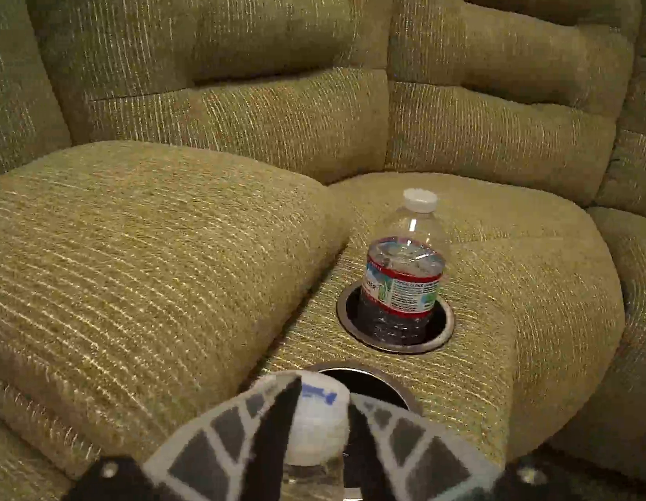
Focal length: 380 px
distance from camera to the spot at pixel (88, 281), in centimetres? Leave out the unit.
21.3
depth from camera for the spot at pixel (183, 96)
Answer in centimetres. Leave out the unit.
56.6
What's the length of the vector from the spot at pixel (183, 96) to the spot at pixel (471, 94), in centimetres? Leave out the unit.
65.2
